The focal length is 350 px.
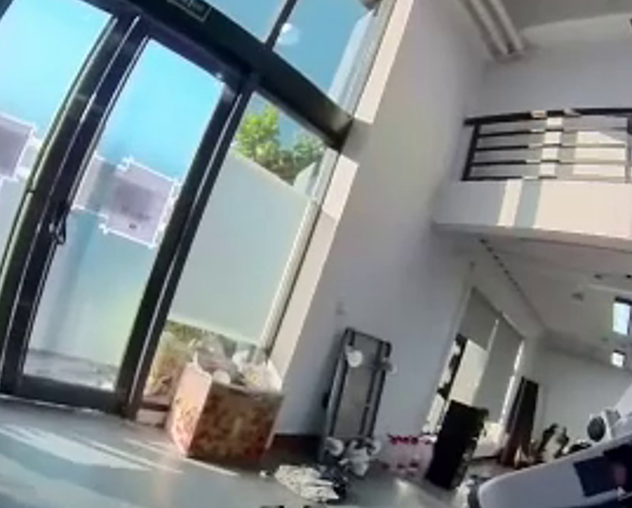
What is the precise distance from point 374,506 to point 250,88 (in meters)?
2.979

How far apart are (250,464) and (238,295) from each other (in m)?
1.198

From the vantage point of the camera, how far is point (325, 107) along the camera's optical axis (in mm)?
2832

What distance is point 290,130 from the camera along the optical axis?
274.9cm

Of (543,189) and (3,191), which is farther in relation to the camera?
(543,189)

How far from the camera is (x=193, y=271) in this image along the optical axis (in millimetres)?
2288

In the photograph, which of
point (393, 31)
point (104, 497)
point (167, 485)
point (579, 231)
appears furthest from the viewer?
point (393, 31)

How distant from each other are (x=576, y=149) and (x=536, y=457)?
18.361ft

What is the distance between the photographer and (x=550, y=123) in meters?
3.154

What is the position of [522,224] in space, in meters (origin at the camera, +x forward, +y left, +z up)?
(2.855, -1.741, 0.300)

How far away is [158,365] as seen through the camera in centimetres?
215.0

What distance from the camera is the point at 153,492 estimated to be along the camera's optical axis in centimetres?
126.7

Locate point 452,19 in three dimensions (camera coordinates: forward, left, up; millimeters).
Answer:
(3560, -1463, 2568)

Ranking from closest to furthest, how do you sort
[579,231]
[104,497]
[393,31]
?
[104,497], [579,231], [393,31]

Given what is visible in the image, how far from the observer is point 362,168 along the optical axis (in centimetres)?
281.3

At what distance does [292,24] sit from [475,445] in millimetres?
4729

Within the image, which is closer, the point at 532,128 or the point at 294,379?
the point at 294,379

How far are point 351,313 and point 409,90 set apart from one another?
2.054 m

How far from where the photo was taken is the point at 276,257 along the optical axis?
272.8 cm

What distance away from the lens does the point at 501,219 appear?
9.877 ft

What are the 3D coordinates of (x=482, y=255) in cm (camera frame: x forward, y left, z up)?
(423.9, -204.9, 3.7)

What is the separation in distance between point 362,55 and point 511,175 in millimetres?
1763

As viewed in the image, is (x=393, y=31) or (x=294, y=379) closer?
(x=294, y=379)
